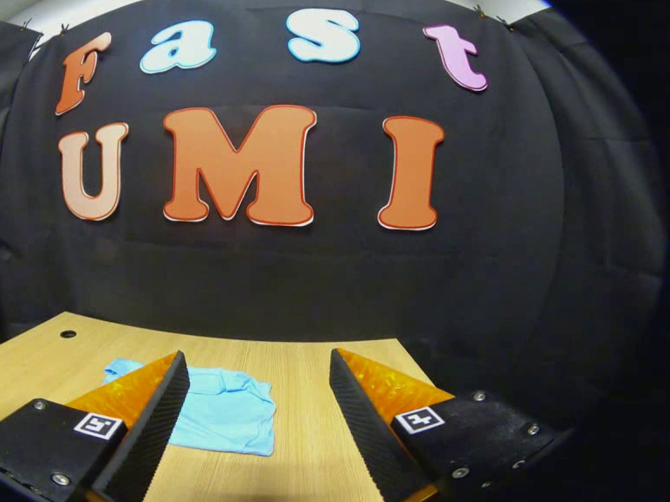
- How much farther away does the point at (165, 191) sit than the point at (112, 376)? (Unit: mm)
- 167 mm.
- Estimate the true distance between the point at (354, 296) and the shirt near (224, 412). (Unit: mm)
- 437 mm.
- The shirt near (224, 412) — depth? (Unit: mm)
- 389 mm.
- How much greater is the camera distance to the point at (354, 296) than to the point at (143, 359)? (Unit: mm)
- 214 mm.
- Check whether the distance from the camera to the point at (114, 312) exceeds 300 mm.
- Yes.
- depth from camera for the point at (400, 129)
(Unit: mm)
- 592 mm.
- Checking: how far is the point at (32, 165) from my camera right now? (Unit: mm)
- 413 mm.
